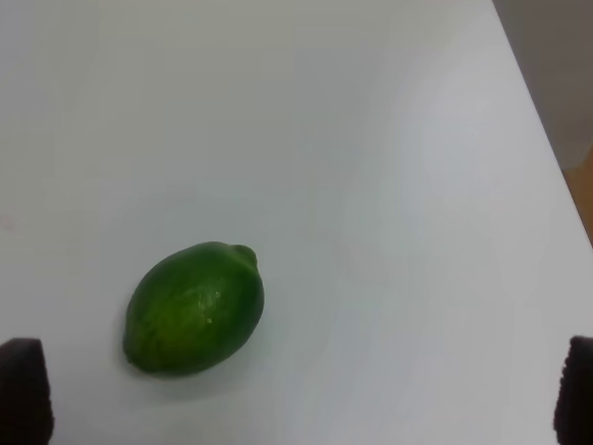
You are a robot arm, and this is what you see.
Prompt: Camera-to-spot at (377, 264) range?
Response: Approx. 421 millimetres.

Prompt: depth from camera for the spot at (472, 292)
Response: Approx. 410 millimetres.

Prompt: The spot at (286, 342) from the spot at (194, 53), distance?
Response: Approx. 275 millimetres.

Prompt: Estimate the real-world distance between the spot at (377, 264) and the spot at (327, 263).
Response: Approx. 34 millimetres.

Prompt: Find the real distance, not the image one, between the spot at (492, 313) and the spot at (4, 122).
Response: Approx. 388 millimetres.

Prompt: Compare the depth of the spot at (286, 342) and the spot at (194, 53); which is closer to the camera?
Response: The spot at (286, 342).

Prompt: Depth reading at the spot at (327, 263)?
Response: Approx. 421 millimetres.

